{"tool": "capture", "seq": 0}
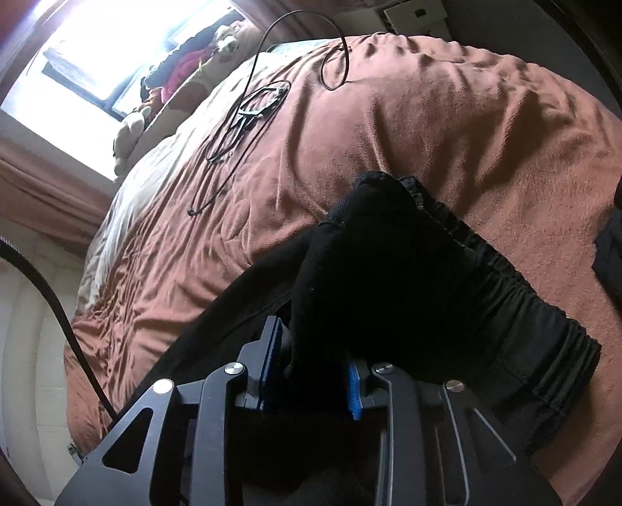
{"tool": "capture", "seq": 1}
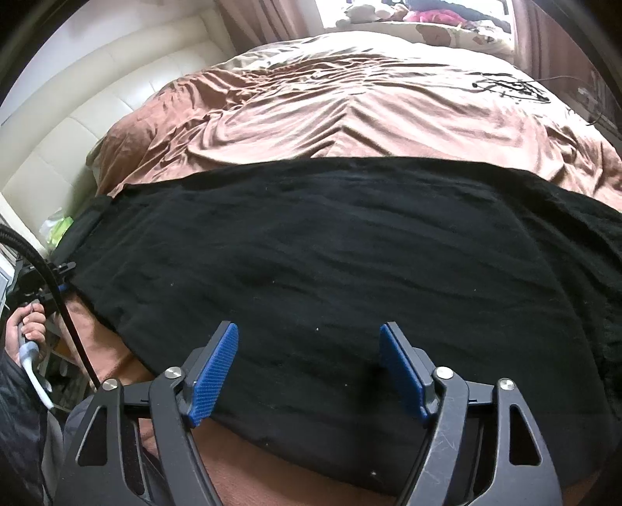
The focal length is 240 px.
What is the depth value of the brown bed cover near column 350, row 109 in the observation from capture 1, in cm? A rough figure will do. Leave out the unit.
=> 33
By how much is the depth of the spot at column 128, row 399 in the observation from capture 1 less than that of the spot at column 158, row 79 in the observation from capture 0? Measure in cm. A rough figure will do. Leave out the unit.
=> 72
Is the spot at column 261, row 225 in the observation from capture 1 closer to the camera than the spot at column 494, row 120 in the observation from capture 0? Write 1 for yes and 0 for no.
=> 0
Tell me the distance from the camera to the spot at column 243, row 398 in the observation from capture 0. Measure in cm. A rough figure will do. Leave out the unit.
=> 7
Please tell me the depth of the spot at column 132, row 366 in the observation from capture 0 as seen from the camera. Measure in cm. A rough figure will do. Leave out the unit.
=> 30
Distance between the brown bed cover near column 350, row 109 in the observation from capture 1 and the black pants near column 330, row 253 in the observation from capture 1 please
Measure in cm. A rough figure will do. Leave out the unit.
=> 29
